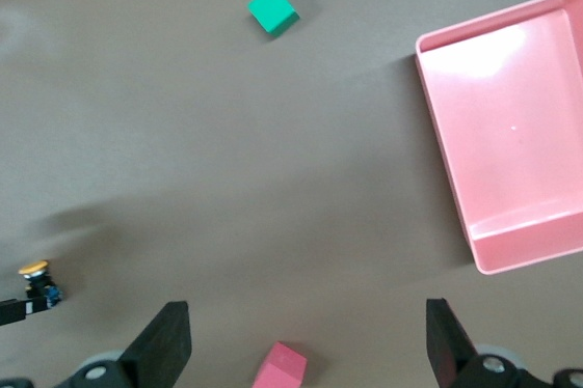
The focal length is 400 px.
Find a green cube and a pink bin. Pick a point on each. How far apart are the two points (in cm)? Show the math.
Green cube: at (271, 7), depth ≈ 55.0 cm
Pink bin: at (532, 90), depth ≈ 58.3 cm
Gap in the image plane ≈ 39.0 cm
Depth gap = 58.3 - 55.0 = 3.3 cm
Distance = √(gap in the image plane² + depth gap²) = √(39.0² + 3.3²) = 39.1 cm
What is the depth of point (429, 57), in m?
0.587
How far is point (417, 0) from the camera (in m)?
0.578
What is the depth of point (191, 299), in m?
0.673
